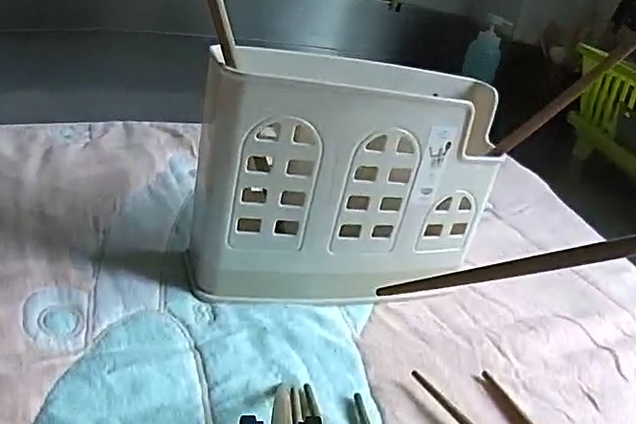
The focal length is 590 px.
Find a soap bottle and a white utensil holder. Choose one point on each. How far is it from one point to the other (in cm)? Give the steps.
Soap bottle: pixel (483, 52), depth ≈ 106.0 cm
White utensil holder: pixel (345, 177), depth ≈ 33.2 cm
Difference across the image ≈ 53.6 cm
Depth difference = 106.0 − 33.2 = 72.8 cm
Straight-line distance = √(difference across the image² + depth difference²) = √(53.6² + 72.8²) = 90.4 cm
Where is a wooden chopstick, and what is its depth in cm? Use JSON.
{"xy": [626, 48], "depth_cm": 29.5}
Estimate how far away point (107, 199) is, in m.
0.439
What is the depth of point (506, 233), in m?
0.526
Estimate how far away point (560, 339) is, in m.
0.394
